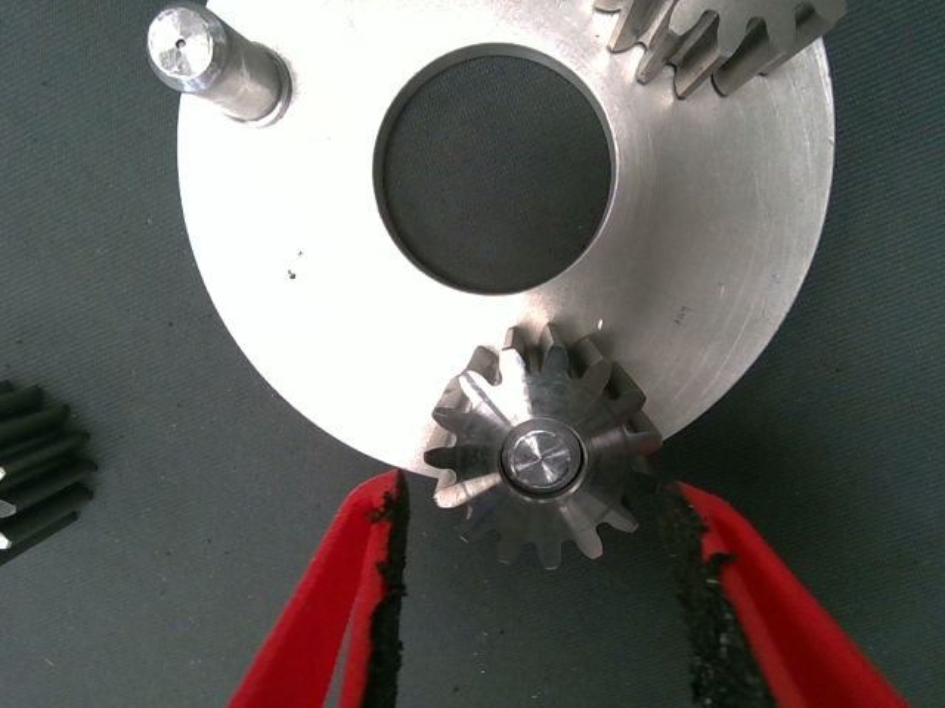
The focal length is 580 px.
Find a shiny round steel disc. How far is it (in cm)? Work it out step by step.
Pixel: (687, 279)
Endpoints: (191, 237), (818, 237)
Size in the image = 818 - 191 = 627 px
True size ≈ 13.6 cm
Distance = focal length · true size / size in the image = 580 · 13.6 / 627 = 12.6 cm
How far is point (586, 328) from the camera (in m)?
0.126
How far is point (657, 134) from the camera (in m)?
0.118
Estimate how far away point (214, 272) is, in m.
0.128
